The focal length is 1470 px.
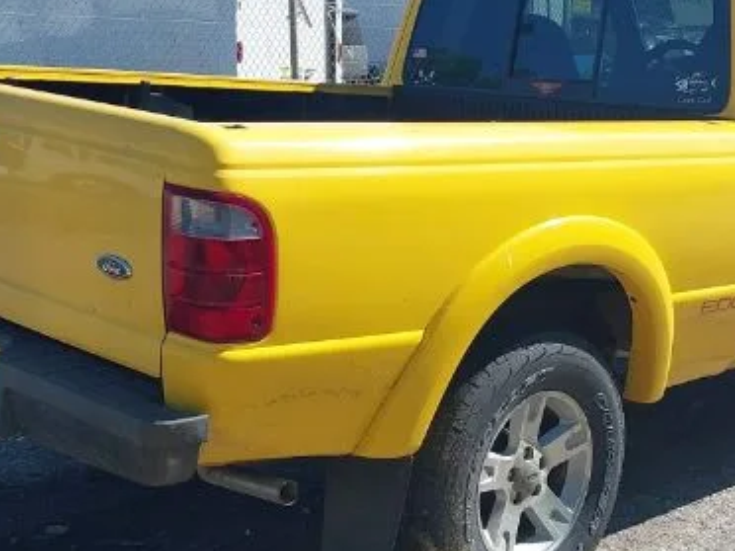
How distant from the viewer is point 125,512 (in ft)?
16.5

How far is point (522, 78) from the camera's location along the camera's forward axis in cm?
558

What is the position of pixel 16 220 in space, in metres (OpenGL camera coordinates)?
(-0.92, 0.14, -3.92)

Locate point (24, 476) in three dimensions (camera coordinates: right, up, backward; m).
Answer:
(-1.23, -0.73, -5.37)

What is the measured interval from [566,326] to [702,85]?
3.70 feet

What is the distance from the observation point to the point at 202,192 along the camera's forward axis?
11.0ft

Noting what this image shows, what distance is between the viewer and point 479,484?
4.01 m

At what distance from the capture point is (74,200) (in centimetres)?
370

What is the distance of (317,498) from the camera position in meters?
5.25

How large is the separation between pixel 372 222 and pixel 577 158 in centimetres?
82

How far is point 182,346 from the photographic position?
3431 mm

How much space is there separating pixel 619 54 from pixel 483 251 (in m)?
1.72

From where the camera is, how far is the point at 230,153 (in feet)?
11.0

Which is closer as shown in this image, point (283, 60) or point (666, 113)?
point (666, 113)

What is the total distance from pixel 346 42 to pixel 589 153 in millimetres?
14117

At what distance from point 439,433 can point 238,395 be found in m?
0.70

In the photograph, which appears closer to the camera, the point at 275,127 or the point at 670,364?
the point at 275,127

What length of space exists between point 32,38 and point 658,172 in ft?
34.5

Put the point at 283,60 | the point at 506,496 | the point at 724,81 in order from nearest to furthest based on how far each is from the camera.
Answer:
the point at 506,496
the point at 724,81
the point at 283,60

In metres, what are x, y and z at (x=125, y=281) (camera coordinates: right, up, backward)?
(-0.58, -0.01, -3.56)

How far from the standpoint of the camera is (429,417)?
3812 millimetres

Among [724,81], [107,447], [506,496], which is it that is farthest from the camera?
[724,81]

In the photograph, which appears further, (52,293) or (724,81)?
(724,81)
